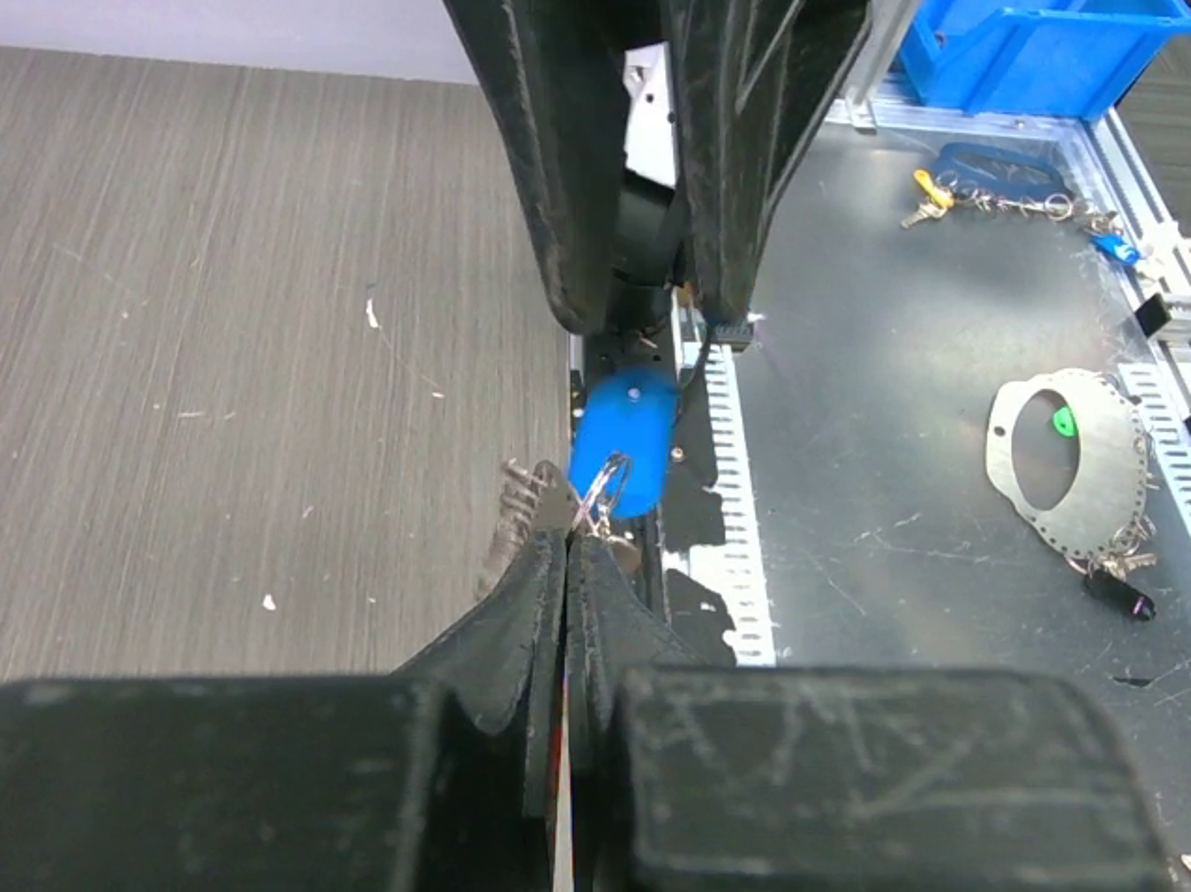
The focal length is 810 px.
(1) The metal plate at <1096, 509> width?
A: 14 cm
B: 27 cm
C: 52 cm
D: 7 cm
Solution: A
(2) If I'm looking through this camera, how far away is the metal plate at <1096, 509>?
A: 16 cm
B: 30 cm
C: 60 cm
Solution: C
